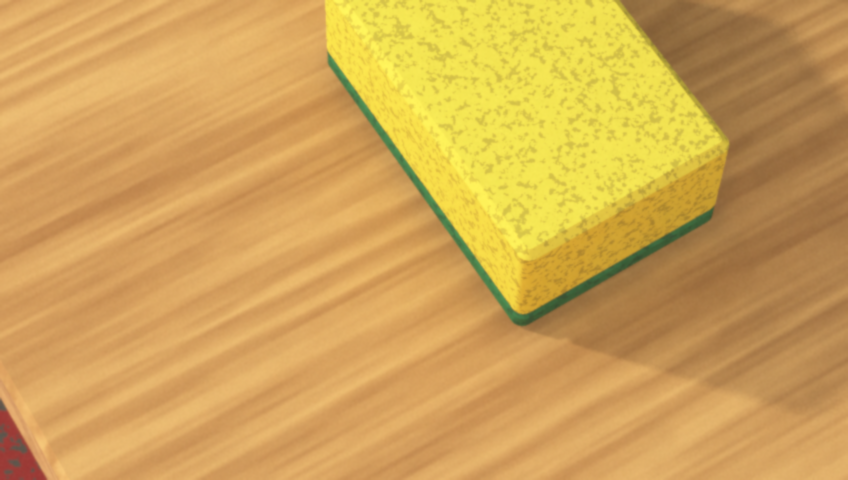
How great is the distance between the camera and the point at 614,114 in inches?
24.37

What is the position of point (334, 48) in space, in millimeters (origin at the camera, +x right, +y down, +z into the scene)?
(-23, -48, 655)

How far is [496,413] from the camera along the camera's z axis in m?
0.625

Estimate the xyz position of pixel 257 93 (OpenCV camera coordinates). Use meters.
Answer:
(-0.043, -0.037, 0.665)

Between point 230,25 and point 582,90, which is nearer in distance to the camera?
point 582,90

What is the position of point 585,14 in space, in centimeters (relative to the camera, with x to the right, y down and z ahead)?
(3.9, -5.5, 63.2)

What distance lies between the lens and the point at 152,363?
629 millimetres

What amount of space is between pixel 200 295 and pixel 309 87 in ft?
0.212

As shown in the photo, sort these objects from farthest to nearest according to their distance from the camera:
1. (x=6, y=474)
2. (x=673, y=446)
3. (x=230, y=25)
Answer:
(x=6, y=474), (x=230, y=25), (x=673, y=446)

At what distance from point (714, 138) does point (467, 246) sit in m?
0.067

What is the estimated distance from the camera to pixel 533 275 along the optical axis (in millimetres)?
610

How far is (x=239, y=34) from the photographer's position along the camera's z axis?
67.3cm

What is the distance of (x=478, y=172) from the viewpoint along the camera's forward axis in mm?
611

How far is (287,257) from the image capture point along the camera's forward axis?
0.643 metres

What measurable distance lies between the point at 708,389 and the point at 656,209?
4.6 centimetres

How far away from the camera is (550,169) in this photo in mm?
612

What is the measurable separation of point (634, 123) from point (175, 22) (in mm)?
131

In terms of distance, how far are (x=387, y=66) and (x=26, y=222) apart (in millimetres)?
100

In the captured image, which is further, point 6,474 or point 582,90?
point 6,474

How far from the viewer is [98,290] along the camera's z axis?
63.8 centimetres

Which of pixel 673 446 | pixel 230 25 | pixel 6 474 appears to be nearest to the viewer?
pixel 673 446

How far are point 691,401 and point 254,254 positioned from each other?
0.113 metres
